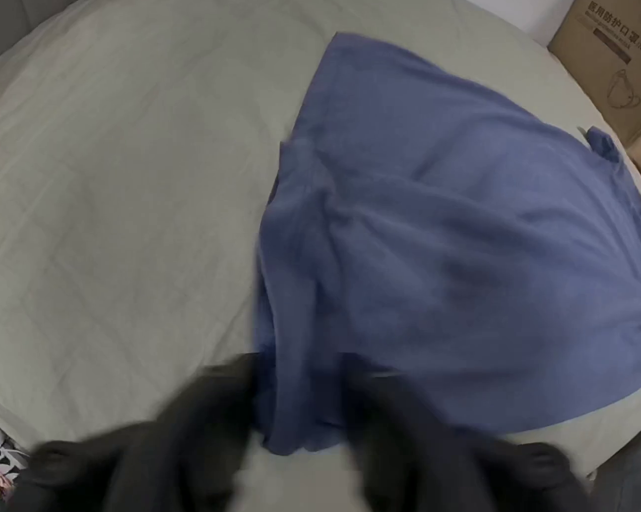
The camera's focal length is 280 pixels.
Input: is the point at (311, 59) further away than 20 inches from cam
A. Yes
B. No
Output: B.
Input: If I'm looking through this camera, how far away is the point at (524, 272)?
A. 7.0 inches
B. 73.2 inches
C. 33.4 inches
D. 15.3 inches
Output: A.
Input: Depth estimate for the point at (516, 175), please.
A. 2.2 inches
B. 3.5 inches
C. 8.8 inches
D. 5.6 inches
Output: C.
Input: Does the point at (183, 64) fall at a range of less than 4 inches from the camera?
A. Yes
B. No
Output: B.
Input: Which would the camera see as farther away: the point at (93, 367) or the point at (299, 119)?
A. the point at (93, 367)
B. the point at (299, 119)
Output: B.
